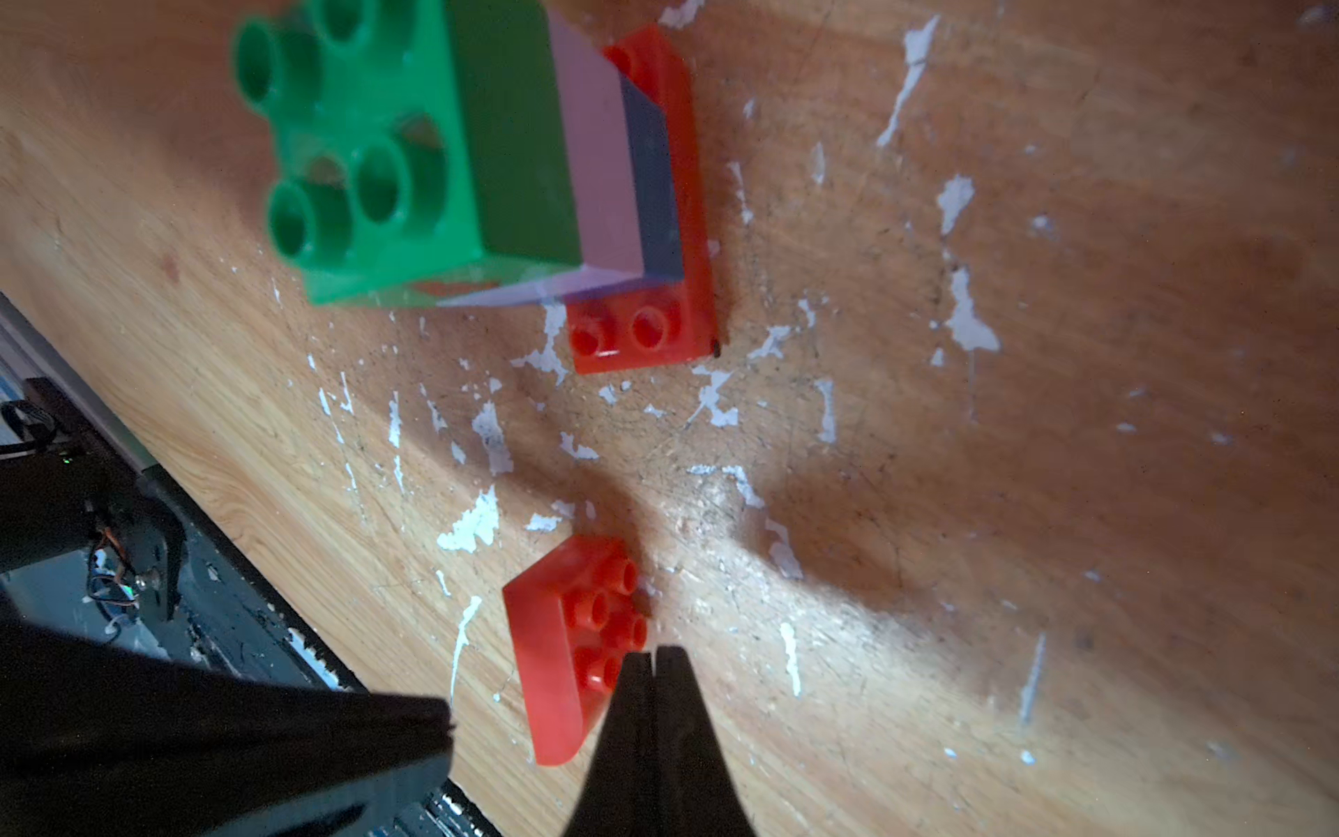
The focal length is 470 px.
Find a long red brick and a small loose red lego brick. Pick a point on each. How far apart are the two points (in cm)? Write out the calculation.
Long red brick: pixel (653, 333), depth ≈ 10.3 cm
Small loose red lego brick: pixel (558, 653), depth ≈ 11.7 cm
Offset across the image ≈ 7.6 cm
Depth offset = 11.7 - 10.3 = 1.4 cm
Total distance = √(offset across the image² + depth offset²) = √(7.6² + 1.4²) = 7.7 cm
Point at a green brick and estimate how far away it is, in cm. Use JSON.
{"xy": [377, 145], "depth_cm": 4.7}
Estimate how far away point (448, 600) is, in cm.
18.1
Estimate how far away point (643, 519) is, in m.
0.137
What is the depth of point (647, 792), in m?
0.066
